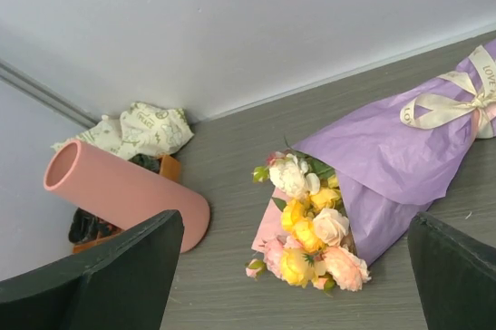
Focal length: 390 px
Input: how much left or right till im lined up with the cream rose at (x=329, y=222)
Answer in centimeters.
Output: right 4.0 centimeters
